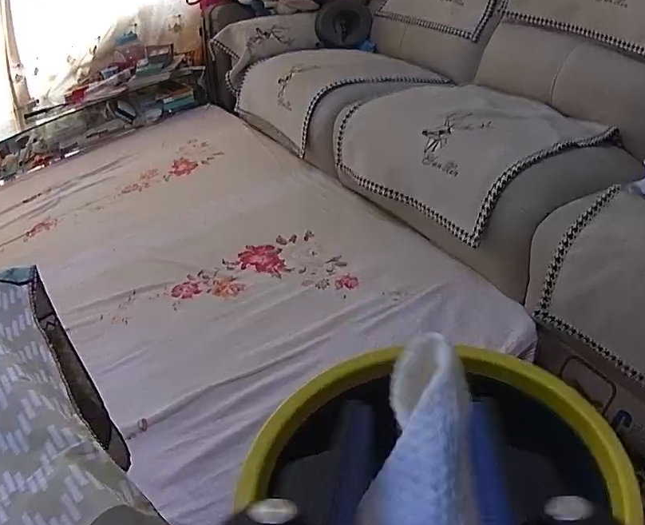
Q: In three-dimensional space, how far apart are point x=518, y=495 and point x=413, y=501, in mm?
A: Approx. 24 millimeters
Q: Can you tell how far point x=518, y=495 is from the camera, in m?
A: Approx. 0.079 meters
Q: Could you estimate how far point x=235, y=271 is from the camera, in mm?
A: Approx. 1222 millimeters
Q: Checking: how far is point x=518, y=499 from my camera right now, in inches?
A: Approx. 3.1 inches
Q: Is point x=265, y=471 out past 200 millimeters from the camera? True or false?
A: True
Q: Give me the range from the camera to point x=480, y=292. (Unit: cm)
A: Approx. 107.0 centimeters
